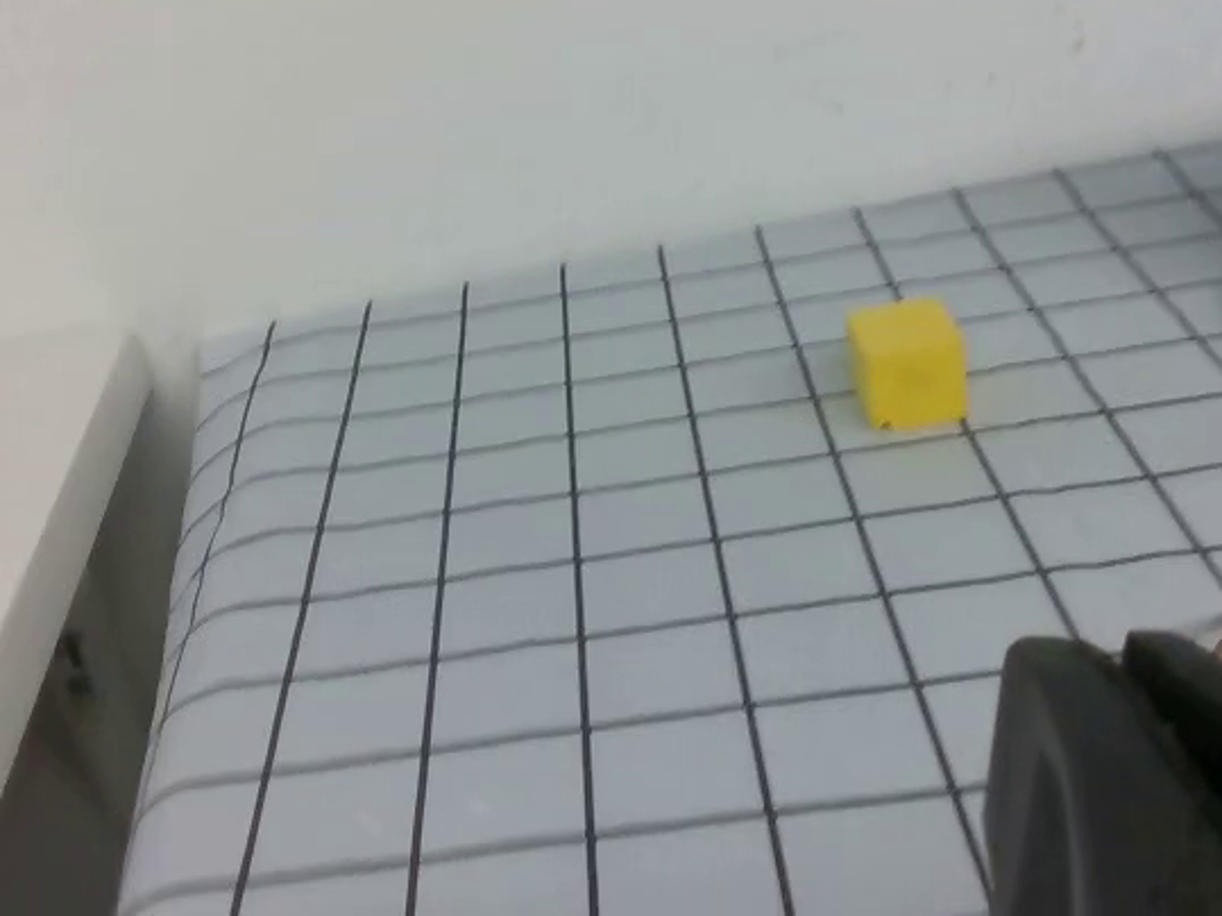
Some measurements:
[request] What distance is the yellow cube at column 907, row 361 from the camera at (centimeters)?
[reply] 49.8
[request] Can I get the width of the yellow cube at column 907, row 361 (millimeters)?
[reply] 40
